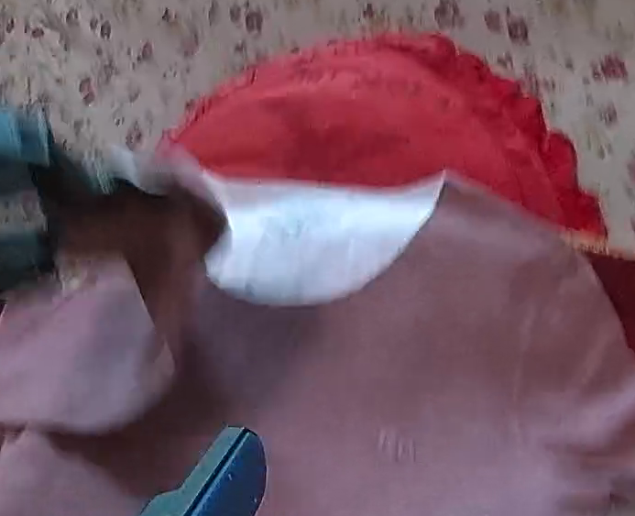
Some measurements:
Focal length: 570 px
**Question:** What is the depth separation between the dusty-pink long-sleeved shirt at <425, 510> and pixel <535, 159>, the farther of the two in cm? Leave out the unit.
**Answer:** 13.1

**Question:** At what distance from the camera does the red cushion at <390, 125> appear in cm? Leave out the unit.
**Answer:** 38.6

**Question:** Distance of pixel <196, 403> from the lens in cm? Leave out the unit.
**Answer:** 31.7

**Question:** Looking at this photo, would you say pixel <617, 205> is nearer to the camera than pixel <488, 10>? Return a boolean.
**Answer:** true

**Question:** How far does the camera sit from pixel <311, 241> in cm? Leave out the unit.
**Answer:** 35.7

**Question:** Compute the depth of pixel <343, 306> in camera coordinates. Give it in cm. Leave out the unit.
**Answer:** 33.0

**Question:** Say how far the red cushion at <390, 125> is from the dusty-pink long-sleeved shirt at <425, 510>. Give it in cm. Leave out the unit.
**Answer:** 25.4

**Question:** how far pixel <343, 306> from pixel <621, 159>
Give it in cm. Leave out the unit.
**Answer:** 26.0

